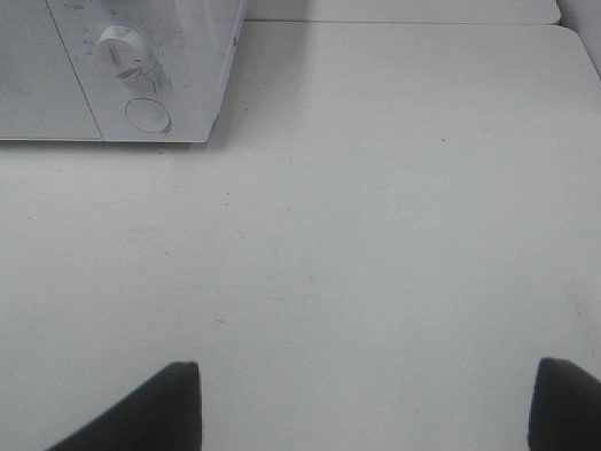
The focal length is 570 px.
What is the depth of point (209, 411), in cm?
36.8
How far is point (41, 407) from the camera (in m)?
0.369
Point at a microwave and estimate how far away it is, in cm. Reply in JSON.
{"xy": [95, 69], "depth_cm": 45.8}
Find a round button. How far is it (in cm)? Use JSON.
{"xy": [146, 114], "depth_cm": 49.1}
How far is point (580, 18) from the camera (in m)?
0.685
